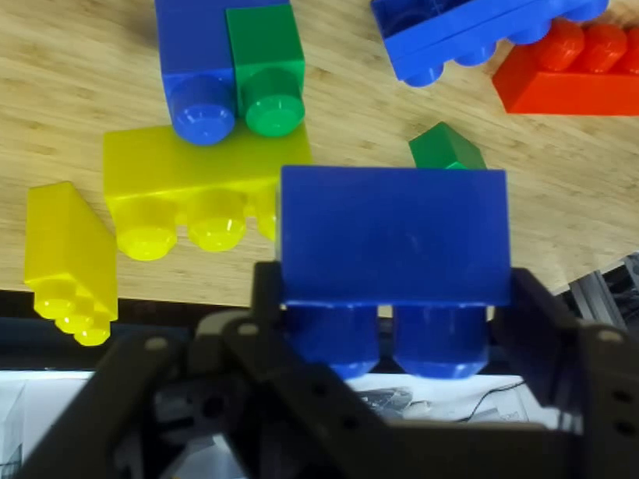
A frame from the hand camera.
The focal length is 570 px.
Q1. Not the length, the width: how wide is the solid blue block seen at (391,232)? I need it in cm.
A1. 3.8 centimetres

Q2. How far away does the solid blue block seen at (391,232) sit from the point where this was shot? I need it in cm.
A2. 15.5 centimetres

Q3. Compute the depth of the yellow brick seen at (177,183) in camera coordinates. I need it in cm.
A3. 25.5 centimetres

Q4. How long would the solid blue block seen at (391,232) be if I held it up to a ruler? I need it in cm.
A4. 6.2 centimetres

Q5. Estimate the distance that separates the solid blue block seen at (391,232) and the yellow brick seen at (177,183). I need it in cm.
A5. 12.9 centimetres

